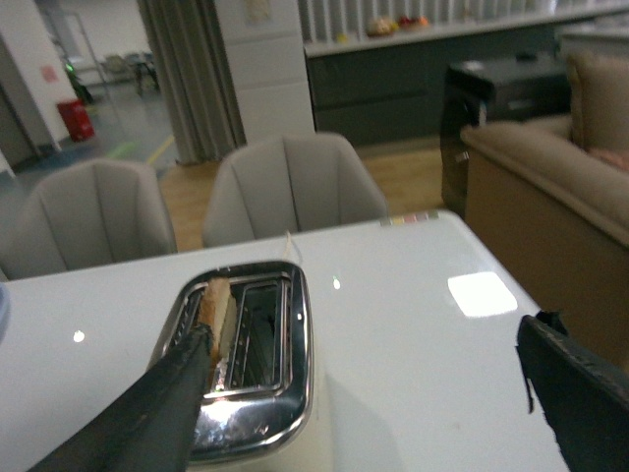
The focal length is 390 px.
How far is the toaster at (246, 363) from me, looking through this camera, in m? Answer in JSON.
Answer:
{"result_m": 0.377}
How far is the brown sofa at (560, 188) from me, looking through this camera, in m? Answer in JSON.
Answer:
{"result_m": 1.199}
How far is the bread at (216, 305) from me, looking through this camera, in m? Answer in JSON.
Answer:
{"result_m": 0.369}
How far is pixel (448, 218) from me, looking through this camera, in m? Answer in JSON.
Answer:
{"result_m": 0.879}
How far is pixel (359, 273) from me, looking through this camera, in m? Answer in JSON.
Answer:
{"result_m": 0.752}
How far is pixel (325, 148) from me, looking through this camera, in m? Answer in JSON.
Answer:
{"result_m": 1.057}
